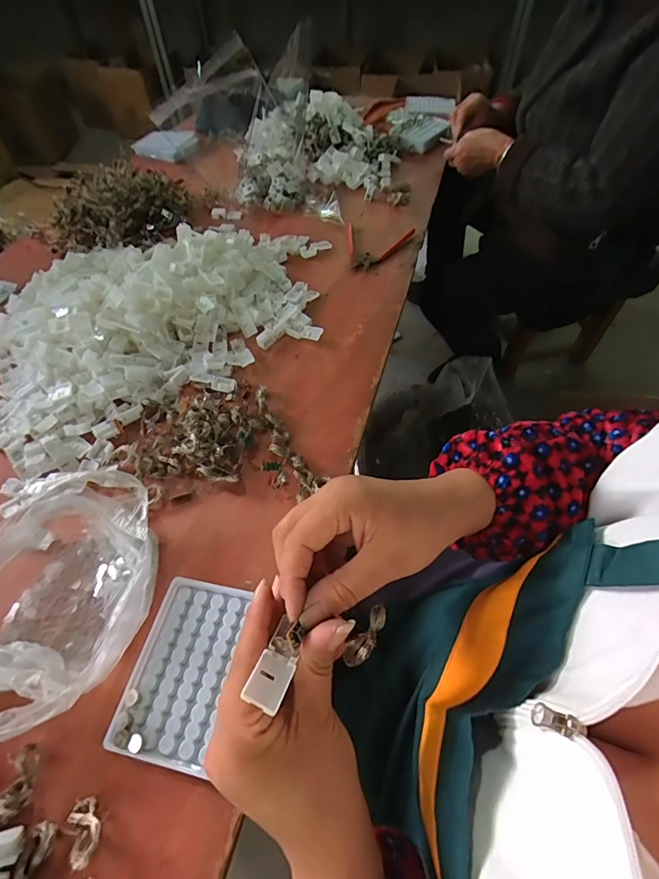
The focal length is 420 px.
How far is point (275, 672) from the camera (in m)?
0.21
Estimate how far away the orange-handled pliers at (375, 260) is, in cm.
70.3
